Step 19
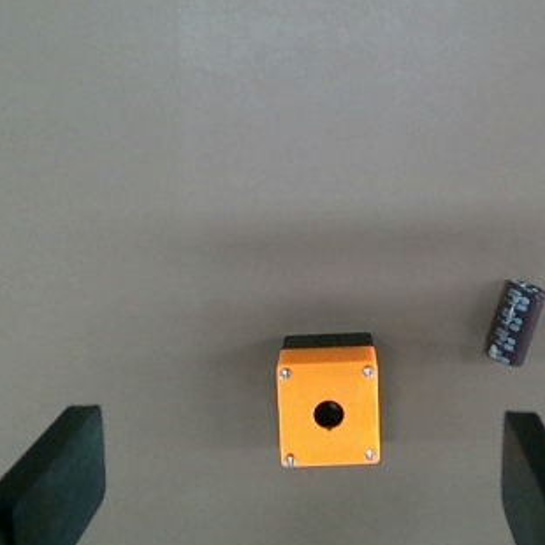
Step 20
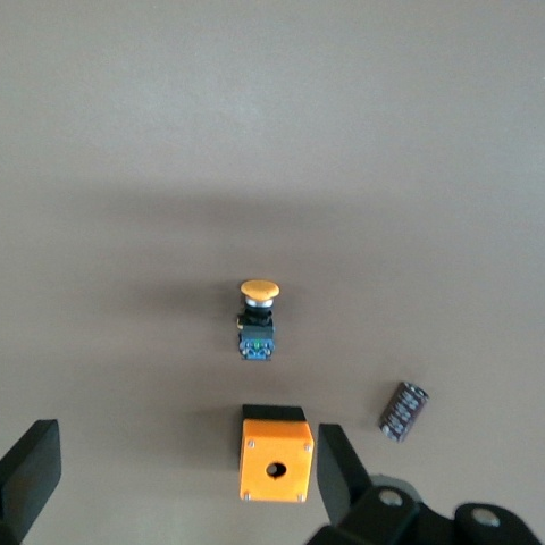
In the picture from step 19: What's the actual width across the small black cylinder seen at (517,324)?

3.2 cm, roughly.

